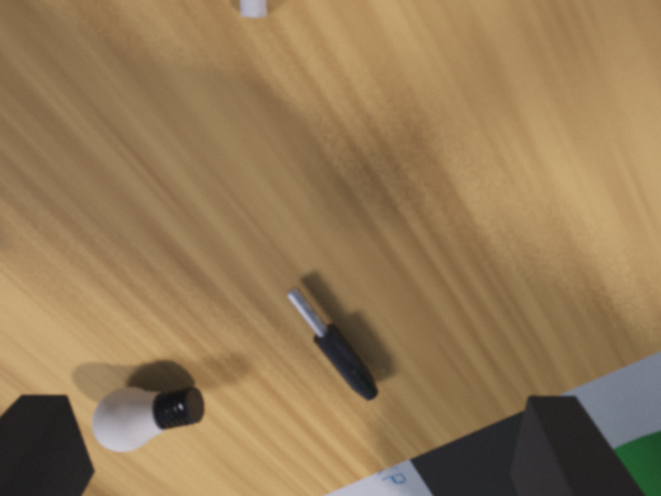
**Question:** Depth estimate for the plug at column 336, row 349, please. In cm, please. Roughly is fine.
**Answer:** ~15 centimeters.

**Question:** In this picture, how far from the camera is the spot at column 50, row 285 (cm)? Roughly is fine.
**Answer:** ~15 centimeters.

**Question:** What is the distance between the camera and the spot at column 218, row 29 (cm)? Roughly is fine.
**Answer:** ~12 centimeters.

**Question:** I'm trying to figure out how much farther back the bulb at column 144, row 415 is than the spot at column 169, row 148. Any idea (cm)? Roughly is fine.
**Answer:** ~2 centimeters.

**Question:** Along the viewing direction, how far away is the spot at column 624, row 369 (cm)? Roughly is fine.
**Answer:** ~15 centimeters.

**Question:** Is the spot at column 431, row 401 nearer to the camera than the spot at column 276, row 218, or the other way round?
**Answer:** The spot at column 276, row 218.

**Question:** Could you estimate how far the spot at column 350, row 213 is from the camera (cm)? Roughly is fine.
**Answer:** ~13 centimeters.

